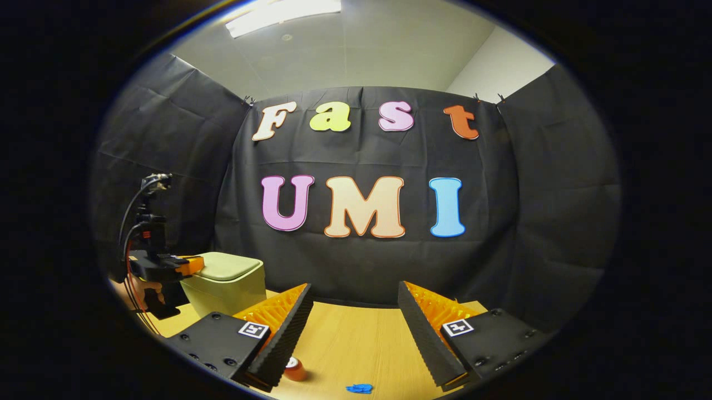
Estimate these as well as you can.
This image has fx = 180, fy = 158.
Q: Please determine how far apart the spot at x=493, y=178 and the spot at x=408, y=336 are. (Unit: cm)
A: Looks like 89.3 centimeters.
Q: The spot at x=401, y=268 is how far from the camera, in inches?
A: Approximately 29.8 inches.
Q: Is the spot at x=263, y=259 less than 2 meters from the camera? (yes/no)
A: yes
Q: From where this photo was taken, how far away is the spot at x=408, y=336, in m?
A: 0.457 meters, roughly.
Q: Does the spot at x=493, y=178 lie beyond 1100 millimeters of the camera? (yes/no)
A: no
